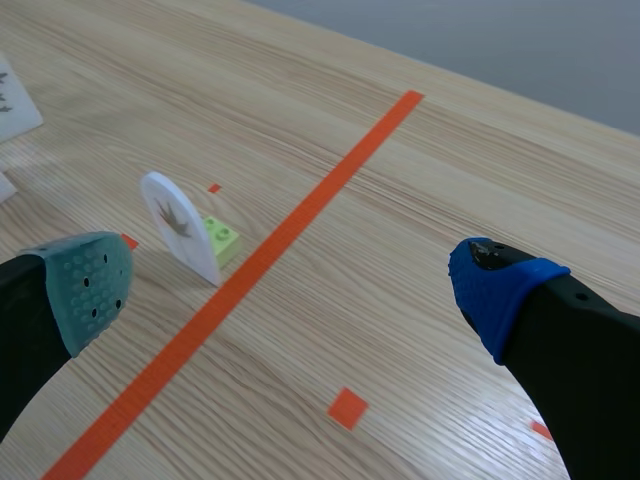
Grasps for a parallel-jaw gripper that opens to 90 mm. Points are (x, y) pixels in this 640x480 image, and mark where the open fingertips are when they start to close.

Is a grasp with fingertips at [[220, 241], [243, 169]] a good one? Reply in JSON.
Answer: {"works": false, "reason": "misses"}

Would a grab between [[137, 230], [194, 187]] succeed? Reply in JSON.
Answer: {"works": true}

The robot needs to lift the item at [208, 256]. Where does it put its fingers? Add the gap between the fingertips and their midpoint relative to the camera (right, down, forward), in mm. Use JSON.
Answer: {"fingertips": [[160, 258], [194, 182]], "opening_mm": 64, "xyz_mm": [-97, -13, 257]}

